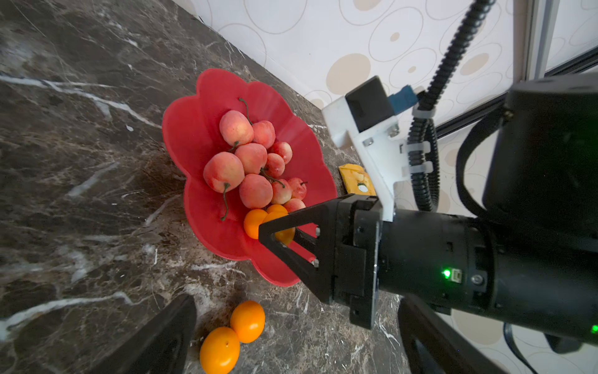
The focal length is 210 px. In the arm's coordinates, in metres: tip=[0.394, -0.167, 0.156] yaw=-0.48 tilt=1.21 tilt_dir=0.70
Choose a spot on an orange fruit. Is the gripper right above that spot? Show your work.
Orange fruit: pixel (248, 318)
Where the gripper would land: (177, 318)
Gap right in the image ≈ 0.054 m
Gap up in the image ≈ 0.001 m
Image right, in the arm's axes = (cos(yaw), sin(yaw)) = (cos(-0.48), sin(-0.48)) = (0.887, -0.462)
Image up, in the arm's axes = (-sin(yaw), cos(yaw)) = (0.462, 0.887)
Move = gap right * image right + gap up * image up = 0.054 * (0.887, -0.462) + 0.001 * (0.462, 0.887) = (0.048, -0.024) m
New position = tip + move = (0.394, -0.167) + (0.048, -0.024) = (0.442, -0.191) m
Distance to move = sqrt(0.048^2 + (-0.024)^2) = 0.054 m
Lined up (within 0.02 m)? 0.054 >= 0.02, so no
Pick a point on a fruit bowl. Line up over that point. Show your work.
Fruit bowl: pixel (194, 141)
Where the gripper would land: (177, 318)
Gap right in the image ≈ -0.039 m (as if seen from straight overhead; perspective puts the point's pixel right of the landing spot)
Gap up in the image ≈ 0.149 m
Image right, in the arm's axes = (cos(yaw), sin(yaw)) = (cos(-0.48), sin(-0.48)) = (0.887, -0.462)
Image up, in the arm's axes = (-sin(yaw), cos(yaw)) = (0.462, 0.887)
Move = gap right * image right + gap up * image up = -0.039 * (0.887, -0.462) + 0.149 * (0.462, 0.887) = (0.034, 0.150) m
New position = tip + move = (0.394, -0.167) + (0.034, 0.150) = (0.428, -0.017) m
Distance to move = sqrt(0.034^2 + 0.150^2) = 0.154 m
Lined up to begin with (within 0.02 m)? 0.154 >= 0.02, so no
